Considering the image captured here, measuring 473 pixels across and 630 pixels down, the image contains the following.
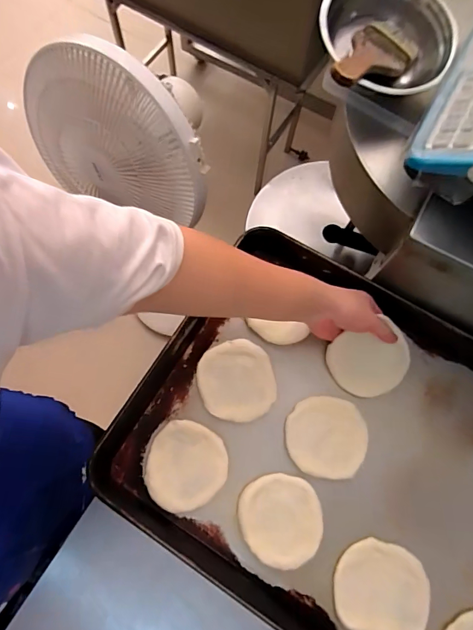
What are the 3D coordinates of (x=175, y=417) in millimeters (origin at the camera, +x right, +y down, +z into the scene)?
(-80, 134, 518)

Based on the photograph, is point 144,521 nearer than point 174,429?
Yes

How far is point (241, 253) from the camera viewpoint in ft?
1.383

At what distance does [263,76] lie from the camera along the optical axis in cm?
107.9

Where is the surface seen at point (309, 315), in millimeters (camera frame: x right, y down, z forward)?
(86, 0, 479)

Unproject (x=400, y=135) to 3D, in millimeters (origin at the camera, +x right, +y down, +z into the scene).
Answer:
(206, -226, 516)

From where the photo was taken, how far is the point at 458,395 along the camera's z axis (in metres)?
0.547

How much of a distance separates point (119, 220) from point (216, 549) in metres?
0.395

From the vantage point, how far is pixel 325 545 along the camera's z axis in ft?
1.596

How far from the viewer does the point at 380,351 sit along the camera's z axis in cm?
54.2

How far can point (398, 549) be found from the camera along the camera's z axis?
1.571 ft

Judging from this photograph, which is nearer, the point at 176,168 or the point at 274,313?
the point at 274,313

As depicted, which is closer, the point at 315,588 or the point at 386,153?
the point at 315,588

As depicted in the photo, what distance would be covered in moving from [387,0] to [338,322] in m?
0.396

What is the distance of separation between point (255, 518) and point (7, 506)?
0.894ft

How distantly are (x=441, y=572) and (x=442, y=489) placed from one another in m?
0.091

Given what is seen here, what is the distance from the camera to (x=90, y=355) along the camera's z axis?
1.136m

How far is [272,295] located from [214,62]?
5.070ft

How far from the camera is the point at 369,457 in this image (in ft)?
1.723

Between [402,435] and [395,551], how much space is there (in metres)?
0.135

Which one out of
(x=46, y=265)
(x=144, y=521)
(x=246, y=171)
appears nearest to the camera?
(x=46, y=265)

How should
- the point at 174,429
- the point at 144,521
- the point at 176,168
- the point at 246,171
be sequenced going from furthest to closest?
the point at 246,171 → the point at 176,168 → the point at 174,429 → the point at 144,521

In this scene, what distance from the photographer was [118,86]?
523mm
